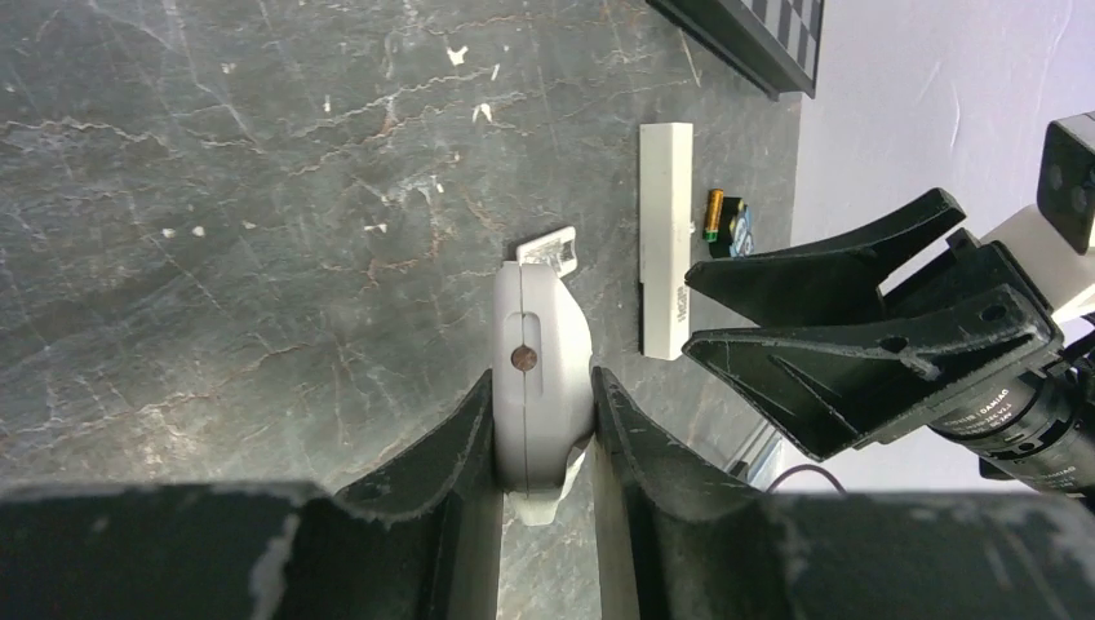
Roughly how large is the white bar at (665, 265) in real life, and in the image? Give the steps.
Physical size ≈ 14.9 cm
Edges: (665, 124), (665, 359)
Apparent size = 359 - 124 = 235 px
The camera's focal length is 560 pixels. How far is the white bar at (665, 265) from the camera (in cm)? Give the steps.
Distance from the camera = focal length × physical size / apparent size = 560 × 14.9 / 235 = 35.5 cm
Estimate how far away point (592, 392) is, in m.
0.118
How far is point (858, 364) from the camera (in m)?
0.225
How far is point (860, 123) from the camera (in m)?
0.682
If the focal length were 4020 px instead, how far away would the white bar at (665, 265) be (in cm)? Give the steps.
Distance from the camera = focal length × physical size / apparent size = 4020 × 14.9 / 235 = 254.9 cm
